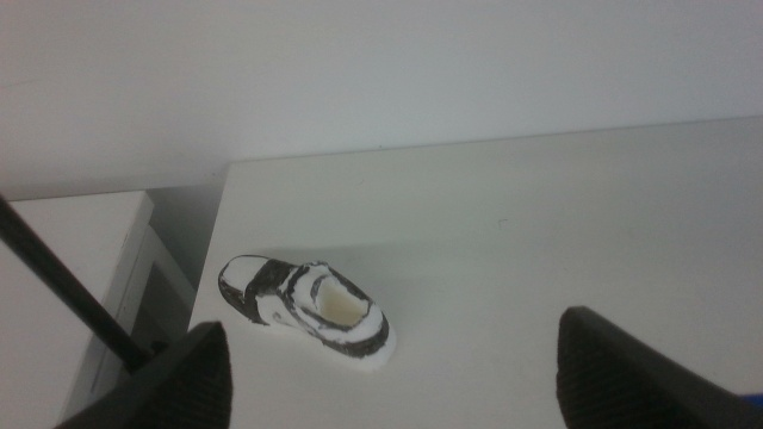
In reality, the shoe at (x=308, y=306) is 6 cm wide.
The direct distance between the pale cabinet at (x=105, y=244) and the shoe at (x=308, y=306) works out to 29 cm.
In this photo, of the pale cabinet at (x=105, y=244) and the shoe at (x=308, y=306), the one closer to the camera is the shoe.
